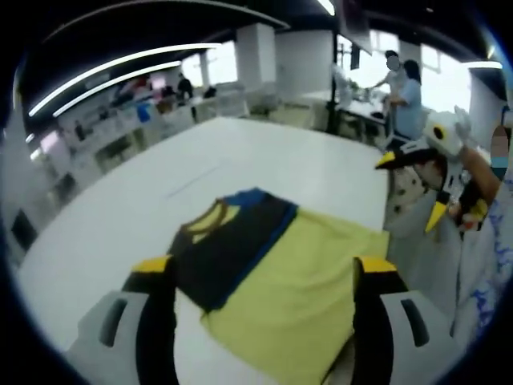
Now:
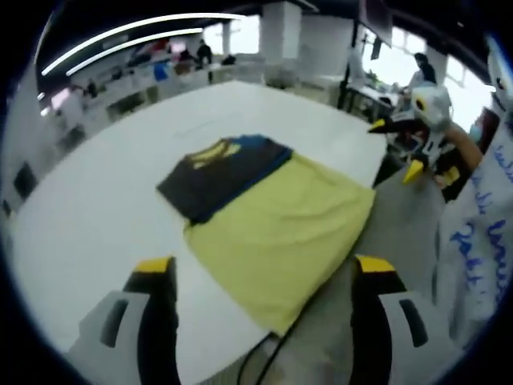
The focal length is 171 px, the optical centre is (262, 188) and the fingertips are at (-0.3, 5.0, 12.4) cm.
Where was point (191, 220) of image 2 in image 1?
[205, 308]
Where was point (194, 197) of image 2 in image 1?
[202, 280]
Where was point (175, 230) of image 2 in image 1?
[191, 318]
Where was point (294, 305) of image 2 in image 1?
[321, 371]
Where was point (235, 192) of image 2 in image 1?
[244, 268]
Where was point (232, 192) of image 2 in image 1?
[242, 269]
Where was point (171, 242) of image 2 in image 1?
[190, 333]
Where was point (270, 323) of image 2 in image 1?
out of view
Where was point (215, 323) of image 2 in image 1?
out of view
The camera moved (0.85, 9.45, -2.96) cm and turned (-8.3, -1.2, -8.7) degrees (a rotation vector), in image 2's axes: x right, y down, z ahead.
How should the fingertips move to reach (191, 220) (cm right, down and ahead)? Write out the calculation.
Same point in image 1: (205, 308)
Lens distortion: too large to triangulate
Depth by eye ≈ 28.7 cm
Right of the camera ≈ -12.9 cm
Down from the camera ≈ 6.0 cm
Offset = (right, down, depth) - fingertips = (-12.9, 6.0, 28.7) - (-0.3, 5.0, 12.4) = (-12.6, 1.0, 16.3) cm
Is that point where the fingertips would close? no
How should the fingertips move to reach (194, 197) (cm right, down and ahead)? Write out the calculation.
Same point in image 1: (202, 280)
Lens distortion: too large to triangulate
Depth by eye ≈ 32.5 cm
Right of the camera ≈ -13.7 cm
Down from the camera ≈ 1.9 cm
Offset = (right, down, depth) - fingertips = (-13.7, 1.9, 32.5) - (-0.3, 5.0, 12.4) = (-13.4, -3.1, 20.1) cm
Is that point where the fingertips would close? no
